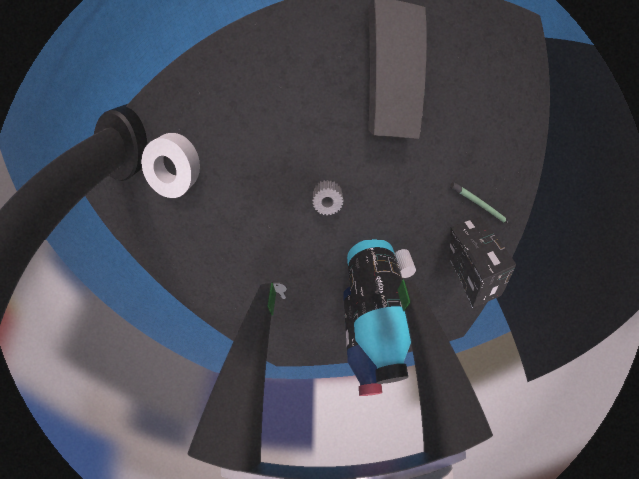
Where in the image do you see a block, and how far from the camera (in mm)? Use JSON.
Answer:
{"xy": [397, 68], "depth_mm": 109}

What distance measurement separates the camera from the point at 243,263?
0.284 meters

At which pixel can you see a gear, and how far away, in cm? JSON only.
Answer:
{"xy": [327, 202], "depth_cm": 20.7}

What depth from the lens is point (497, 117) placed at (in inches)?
5.33

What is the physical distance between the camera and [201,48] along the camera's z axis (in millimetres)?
106

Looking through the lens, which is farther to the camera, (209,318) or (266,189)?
(209,318)

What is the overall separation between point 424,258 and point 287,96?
0.871 ft

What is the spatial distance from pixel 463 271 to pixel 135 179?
1.438ft

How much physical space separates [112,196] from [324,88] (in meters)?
0.323

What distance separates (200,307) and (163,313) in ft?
8.265

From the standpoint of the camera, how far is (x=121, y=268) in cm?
145.9

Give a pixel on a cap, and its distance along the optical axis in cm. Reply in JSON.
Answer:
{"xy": [405, 263], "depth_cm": 24.5}

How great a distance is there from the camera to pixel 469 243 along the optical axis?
20.4cm

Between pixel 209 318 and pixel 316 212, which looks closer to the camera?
pixel 316 212

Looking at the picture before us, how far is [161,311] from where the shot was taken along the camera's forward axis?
6.562 feet

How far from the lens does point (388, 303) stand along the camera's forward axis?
7.19 inches

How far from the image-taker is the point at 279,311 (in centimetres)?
37.4

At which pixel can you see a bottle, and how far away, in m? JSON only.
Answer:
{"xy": [379, 308], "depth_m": 0.181}

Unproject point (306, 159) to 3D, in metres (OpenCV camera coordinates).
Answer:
(-0.013, -0.075, 0.185)

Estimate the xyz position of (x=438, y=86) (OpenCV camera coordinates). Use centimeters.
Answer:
(10.6, -13.6, 12.9)

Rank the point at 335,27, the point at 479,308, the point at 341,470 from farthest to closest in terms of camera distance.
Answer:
the point at 479,308
the point at 335,27
the point at 341,470

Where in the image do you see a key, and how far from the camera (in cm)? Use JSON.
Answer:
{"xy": [280, 288], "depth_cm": 31.7}

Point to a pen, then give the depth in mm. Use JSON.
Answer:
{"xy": [477, 200], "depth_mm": 197}
